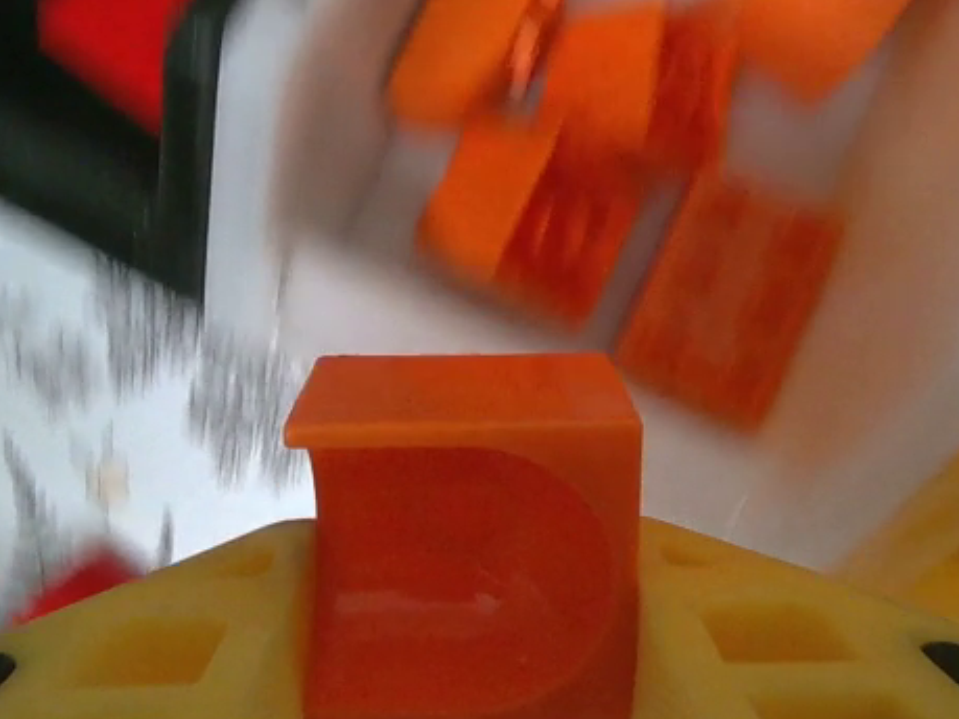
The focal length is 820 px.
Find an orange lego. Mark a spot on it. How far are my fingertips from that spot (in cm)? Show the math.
Where the fingertips would meet: at (463, 559), depth ~ 9.3 cm
Orange lego: at (477, 477), depth ~ 7.6 cm
Ahead = object depth - fingertip depth = 7.6 - 9.3 = -1.7 cm
Right of the fingertips ~ 0.1 cm
Down from the fingertips ~ -1.4 cm
Straight-line distance = sqrt(ahead**2 + right**2 + down**2) = sqrt((-1.7)**2 + 0.1**2 + (-1.4)**2) = 2.2 cm
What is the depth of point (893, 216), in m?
0.144
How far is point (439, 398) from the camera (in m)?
0.081
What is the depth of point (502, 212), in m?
0.162
